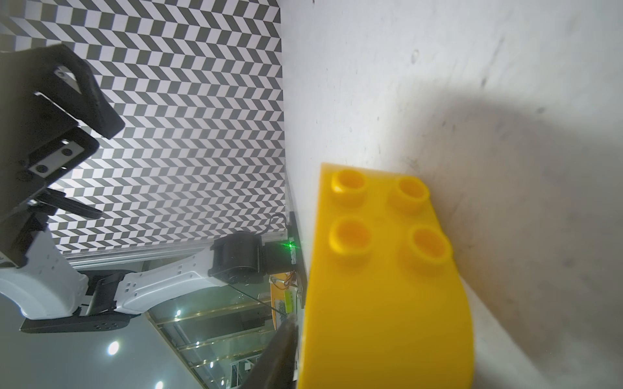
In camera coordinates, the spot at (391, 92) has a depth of 77 mm.
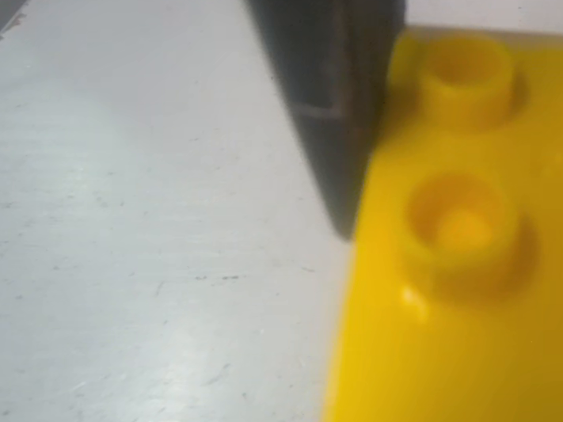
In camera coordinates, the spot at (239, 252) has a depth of 158 mm.
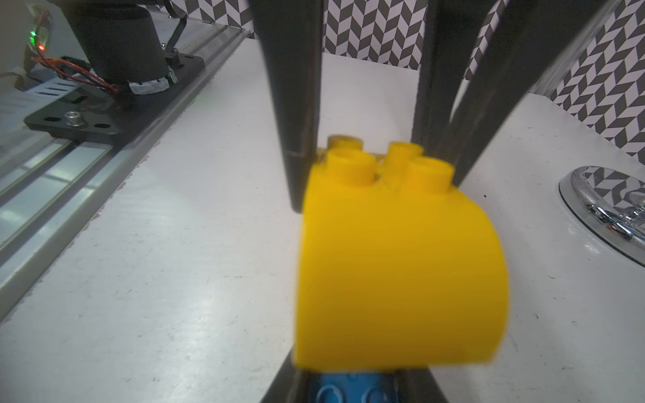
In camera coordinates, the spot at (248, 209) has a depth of 169 mm.
